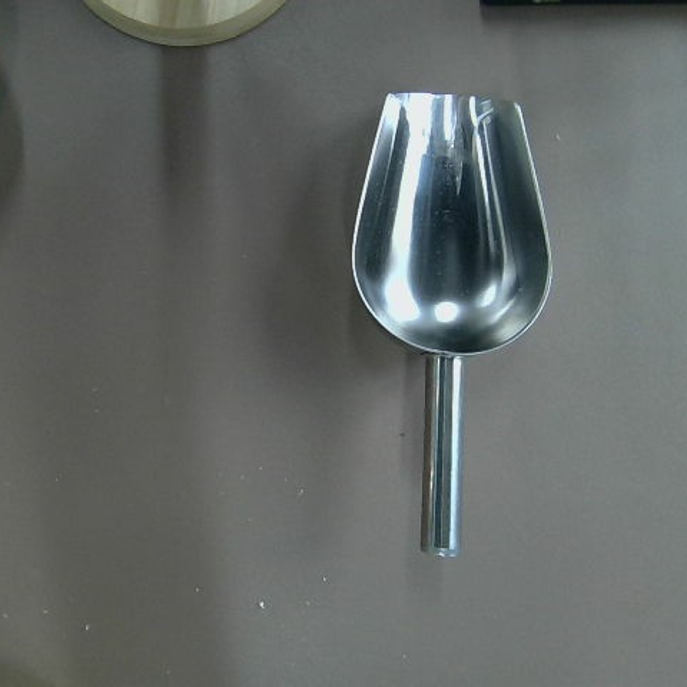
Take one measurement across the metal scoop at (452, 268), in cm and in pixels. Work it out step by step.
Physical size ≈ 23.3 cm
Edges: (452, 95), (452, 556)
Size in pixels = 556 - 95 = 461 px
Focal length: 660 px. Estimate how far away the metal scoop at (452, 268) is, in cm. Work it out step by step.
Distance = focal length × physical size / size in pixels = 660 × 23.3 / 461 = 33.4 cm
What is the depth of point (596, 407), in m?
0.361
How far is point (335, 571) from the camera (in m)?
0.364
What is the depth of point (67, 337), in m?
0.365
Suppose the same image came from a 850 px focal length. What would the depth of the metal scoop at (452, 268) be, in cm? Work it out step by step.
Distance = focal length × physical size / size in pixels = 850 × 23.3 / 461 = 43.0 cm
